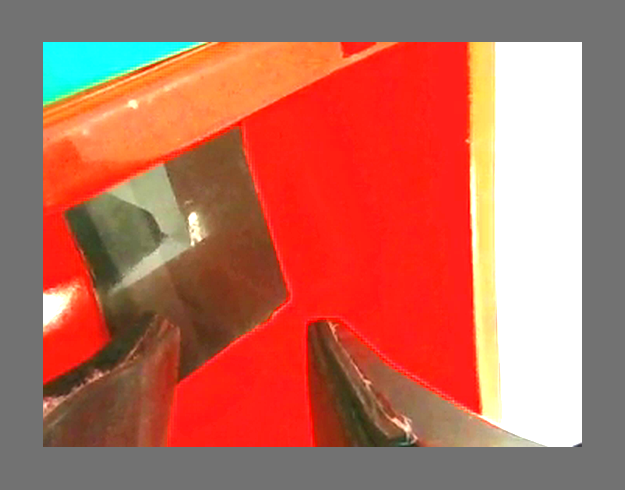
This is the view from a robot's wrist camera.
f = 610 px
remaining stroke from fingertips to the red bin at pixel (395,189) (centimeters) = 1.5
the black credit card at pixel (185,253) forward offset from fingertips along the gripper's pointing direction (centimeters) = 2.9
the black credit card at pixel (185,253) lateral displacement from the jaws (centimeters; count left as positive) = +1.6
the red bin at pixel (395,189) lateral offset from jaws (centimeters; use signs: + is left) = -3.4
